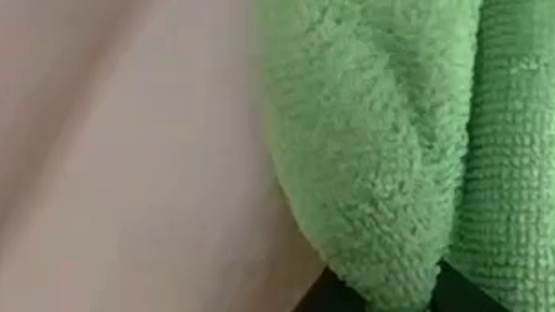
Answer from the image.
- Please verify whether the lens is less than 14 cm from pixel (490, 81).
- Yes
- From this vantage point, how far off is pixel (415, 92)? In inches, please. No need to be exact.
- The camera is 4 in from pixel (415, 92).
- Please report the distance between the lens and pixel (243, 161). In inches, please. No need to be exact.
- 4 in or so.
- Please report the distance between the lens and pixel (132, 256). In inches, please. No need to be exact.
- 4 in, roughly.
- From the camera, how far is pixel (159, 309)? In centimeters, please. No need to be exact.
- It's 10 cm away.
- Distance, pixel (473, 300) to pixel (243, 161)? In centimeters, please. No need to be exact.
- About 5 cm apart.
